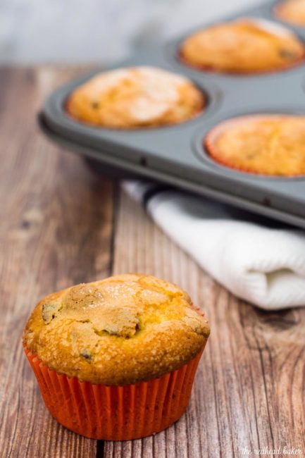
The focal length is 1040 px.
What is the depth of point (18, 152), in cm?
66.2
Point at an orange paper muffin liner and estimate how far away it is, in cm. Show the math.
Location: (115, 401)
Endpoints: (44, 400), (187, 403)
Span in pixels = √((187 - 44)² + (403 - 400)²) = 143 px
Actual span ≈ 5.5 cm
Distance from the camera = focal length · actual span / span in pixels = 1040 · 5.5 / 143 = 40.0 cm
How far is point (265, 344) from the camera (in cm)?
45.9
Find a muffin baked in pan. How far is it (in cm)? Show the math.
Location: (135, 98)
Endpoints: (66, 101), (203, 96)
Span in pixels = √((203 - 66)² + (101 - 96)²) = 137 px
Actual span ≈ 7.6 cm
Distance from the camera = focal length · actual span / span in pixels = 1040 · 7.6 / 137 = 57.7 cm
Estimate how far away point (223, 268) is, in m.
0.488
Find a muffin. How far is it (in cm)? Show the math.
Location: (116, 355)
Endpoints: (33, 369), (206, 338)
Span in pixels = √((206 - 33)² + (369 - 338)²) = 176 px
Actual span ≈ 6.7 cm
Distance from the camera = focal length · actual span / span in pixels = 1040 · 6.7 / 176 = 39.6 cm
